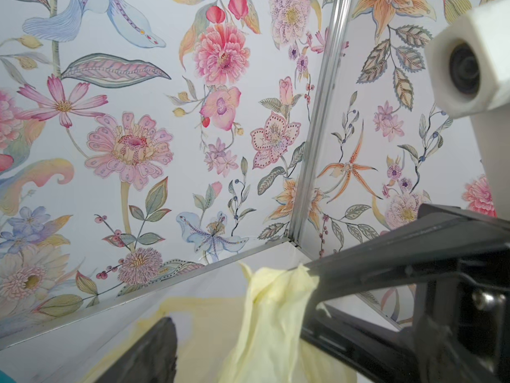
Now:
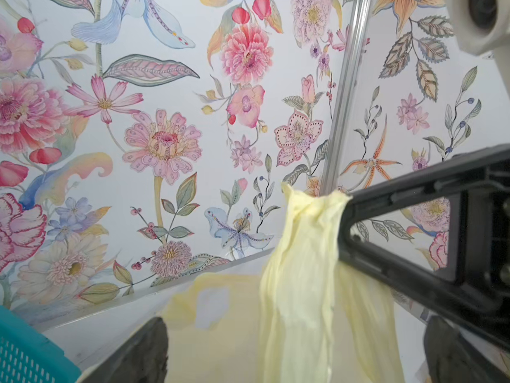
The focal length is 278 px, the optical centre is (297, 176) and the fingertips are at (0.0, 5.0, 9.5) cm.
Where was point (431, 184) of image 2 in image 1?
[402, 268]
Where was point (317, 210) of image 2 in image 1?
[280, 293]
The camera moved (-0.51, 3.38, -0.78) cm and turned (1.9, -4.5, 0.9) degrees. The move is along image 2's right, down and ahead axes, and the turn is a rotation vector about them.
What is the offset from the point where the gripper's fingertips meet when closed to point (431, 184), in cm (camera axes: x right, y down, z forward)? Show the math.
In image 1: (402, 268)
Lens distortion: small
Without the rotation = (402, 268) rotated by (-1.9, 4.5, -0.9) degrees = (431, 280)
Parallax in y = 280 - 184 = 96 px
Pixels from centre = 280 - 176 = 104 px
Depth = (focal length × move down - pixels from centre × move ahead) / parallax = (278 × 3.38 - 104 × (-0.78)) / 96 = (939.64 - (-81.12)) / 96 = 1020.76 / 96 = 10.6 cm
Right of the camera = (x - centre x) × depth / focal length = (431 - 297) × 10.6 / 278 = 5.1 cm
Down from the camera = (y - centre y) × depth / focal length = (184 - 176) × 10.6 / 278 = 0.3 cm
From the fingertips = (right, down, depth) - fingertips = (5.1, 0.3, 10.6) - (0.0, 5.0, 9.5) = (5.1, -4.7, 1.1) cm
Between the fingers? no
